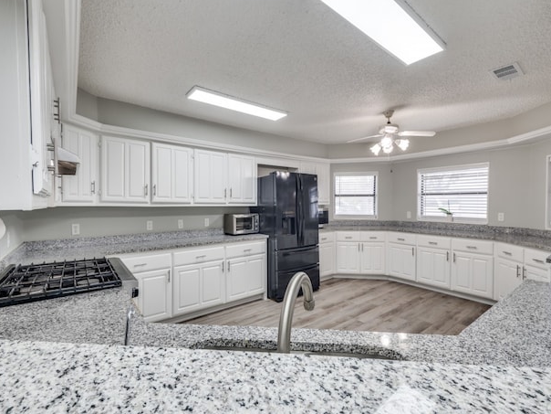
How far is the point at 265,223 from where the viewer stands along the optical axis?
157 inches

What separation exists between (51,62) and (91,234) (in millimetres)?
1886

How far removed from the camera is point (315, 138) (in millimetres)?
4922

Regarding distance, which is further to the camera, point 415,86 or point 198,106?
point 198,106

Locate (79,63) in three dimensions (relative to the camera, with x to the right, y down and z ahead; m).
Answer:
(-1.64, -1.20, 2.32)

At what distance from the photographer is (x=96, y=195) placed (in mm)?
2919

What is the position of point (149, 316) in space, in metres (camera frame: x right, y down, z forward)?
(-1.34, 1.17, 2.87)

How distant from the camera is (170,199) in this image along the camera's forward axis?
335 cm

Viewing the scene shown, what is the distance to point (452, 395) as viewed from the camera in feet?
1.13

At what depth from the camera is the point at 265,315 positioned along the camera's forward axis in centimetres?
327

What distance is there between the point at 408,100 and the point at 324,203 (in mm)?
2426

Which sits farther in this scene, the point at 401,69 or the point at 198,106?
the point at 198,106

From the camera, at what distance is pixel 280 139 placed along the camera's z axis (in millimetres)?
4725

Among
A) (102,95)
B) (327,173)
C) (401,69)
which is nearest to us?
(401,69)

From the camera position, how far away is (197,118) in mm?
3748

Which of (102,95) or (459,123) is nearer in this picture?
(102,95)

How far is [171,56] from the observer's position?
7.30ft

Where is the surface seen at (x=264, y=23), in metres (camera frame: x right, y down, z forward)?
(-0.08, -1.23, 1.83)

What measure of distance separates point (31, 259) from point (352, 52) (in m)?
3.21

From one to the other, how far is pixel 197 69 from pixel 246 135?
1868 millimetres

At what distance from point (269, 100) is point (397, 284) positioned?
357cm

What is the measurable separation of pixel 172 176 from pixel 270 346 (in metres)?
2.93

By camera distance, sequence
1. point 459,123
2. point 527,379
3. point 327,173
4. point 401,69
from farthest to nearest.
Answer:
point 327,173 > point 459,123 > point 401,69 > point 527,379
